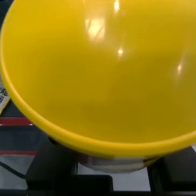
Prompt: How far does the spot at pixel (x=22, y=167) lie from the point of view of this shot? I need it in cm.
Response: 110.3 cm.

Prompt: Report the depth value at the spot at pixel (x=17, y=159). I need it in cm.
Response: 111.9 cm.

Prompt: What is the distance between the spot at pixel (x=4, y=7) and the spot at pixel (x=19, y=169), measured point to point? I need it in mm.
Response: 977 mm.

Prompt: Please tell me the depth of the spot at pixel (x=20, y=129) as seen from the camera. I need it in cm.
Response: 109.3 cm.

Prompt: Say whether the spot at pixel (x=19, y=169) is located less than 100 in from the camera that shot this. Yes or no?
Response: Yes.

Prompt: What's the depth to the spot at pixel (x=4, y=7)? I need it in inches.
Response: 17.1 in.

